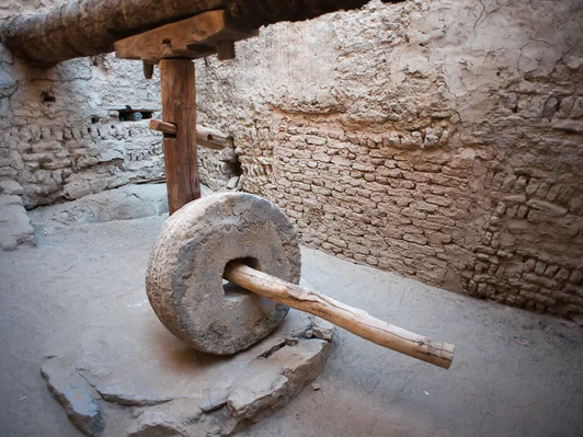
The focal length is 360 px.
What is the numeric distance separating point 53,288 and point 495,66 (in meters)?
4.89

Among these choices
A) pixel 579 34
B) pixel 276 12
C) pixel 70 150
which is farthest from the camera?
pixel 70 150

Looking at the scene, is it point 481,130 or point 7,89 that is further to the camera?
point 7,89

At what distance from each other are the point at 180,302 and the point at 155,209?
4113 mm

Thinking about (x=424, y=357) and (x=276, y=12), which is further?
(x=276, y=12)

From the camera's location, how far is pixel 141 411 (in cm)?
235

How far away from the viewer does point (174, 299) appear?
242 cm

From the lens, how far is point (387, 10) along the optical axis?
4036mm

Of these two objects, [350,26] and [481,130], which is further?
[350,26]

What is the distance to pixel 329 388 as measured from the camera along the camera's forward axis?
9.54ft

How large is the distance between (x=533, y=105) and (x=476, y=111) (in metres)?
0.48

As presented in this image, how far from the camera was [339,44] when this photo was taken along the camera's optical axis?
4.51 m

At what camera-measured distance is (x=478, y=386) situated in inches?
118

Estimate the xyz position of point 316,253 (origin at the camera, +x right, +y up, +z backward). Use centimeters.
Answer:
(36, -51, -530)

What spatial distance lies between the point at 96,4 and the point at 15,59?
7.35 feet

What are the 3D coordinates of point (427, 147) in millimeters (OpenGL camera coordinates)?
(1515, 792, -4038)

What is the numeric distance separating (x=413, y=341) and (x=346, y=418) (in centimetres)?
90

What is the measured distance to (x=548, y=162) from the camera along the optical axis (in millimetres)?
3434

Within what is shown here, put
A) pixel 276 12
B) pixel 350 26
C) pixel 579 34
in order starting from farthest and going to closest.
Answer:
pixel 350 26 → pixel 579 34 → pixel 276 12

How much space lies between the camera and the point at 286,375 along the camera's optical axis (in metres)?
2.71

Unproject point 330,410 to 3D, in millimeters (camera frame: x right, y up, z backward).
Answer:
(292, -1441, -2725)

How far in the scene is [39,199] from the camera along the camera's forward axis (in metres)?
5.41

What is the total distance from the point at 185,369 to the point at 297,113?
12.1 ft
